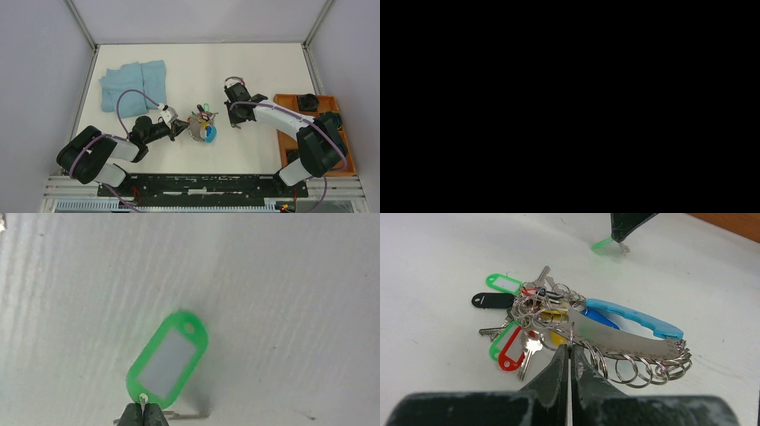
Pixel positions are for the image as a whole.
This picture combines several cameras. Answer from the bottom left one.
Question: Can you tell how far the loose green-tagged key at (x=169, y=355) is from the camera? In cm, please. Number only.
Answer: 16.5

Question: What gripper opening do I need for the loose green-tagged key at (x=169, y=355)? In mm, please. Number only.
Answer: 23

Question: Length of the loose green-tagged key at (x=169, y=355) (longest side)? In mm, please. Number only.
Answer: 41

